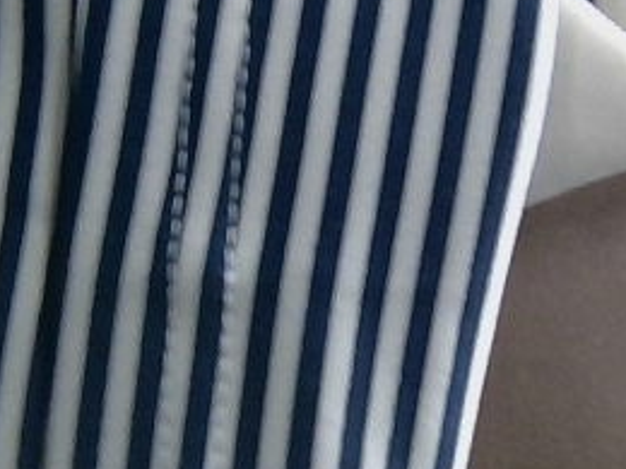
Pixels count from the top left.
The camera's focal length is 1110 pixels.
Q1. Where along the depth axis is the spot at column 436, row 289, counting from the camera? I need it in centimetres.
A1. ~13.9 centimetres

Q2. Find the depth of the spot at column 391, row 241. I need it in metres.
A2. ~0.139 metres

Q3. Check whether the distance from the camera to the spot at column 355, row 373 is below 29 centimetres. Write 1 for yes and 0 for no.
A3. 1

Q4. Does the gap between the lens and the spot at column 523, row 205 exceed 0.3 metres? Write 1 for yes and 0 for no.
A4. 0

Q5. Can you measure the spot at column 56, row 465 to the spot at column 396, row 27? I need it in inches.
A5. ~2.7 inches

